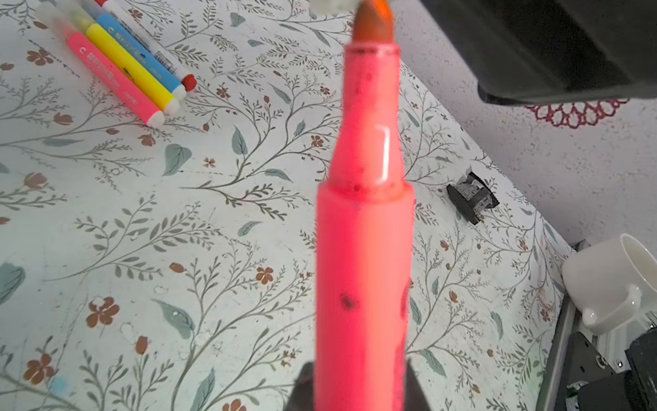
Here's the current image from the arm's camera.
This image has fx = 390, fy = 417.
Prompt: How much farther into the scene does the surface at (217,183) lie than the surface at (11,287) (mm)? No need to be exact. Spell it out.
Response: ninety-eight millimetres

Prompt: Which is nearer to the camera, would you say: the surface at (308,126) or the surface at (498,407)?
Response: the surface at (498,407)

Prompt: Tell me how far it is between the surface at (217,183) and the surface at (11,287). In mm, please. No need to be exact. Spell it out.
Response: one hundred forty-one millimetres

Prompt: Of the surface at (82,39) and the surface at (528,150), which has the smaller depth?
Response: the surface at (82,39)

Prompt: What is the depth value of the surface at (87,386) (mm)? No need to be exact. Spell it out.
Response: two hundred twenty-nine millimetres

